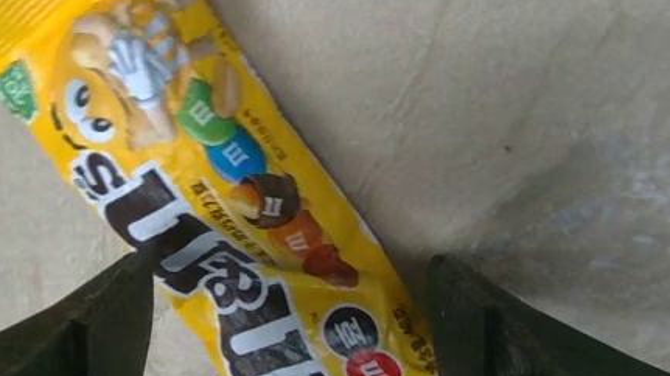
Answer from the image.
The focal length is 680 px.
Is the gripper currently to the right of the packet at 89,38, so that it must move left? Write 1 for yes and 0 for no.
1
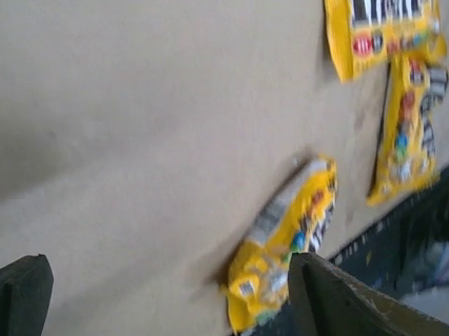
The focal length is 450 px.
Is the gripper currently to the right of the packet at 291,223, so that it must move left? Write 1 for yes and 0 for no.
0
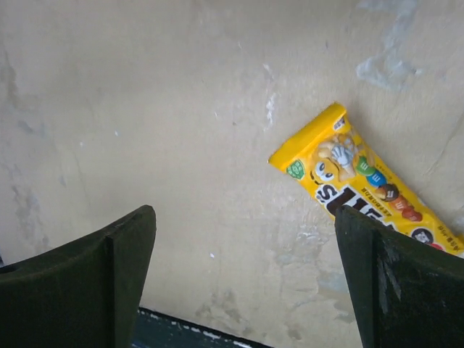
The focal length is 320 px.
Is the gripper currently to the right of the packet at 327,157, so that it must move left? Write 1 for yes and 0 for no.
0
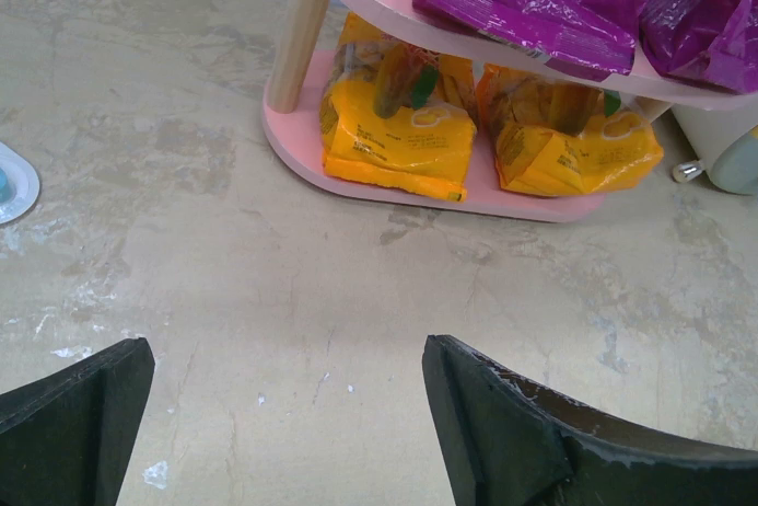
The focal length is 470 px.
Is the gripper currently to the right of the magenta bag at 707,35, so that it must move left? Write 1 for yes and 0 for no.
0
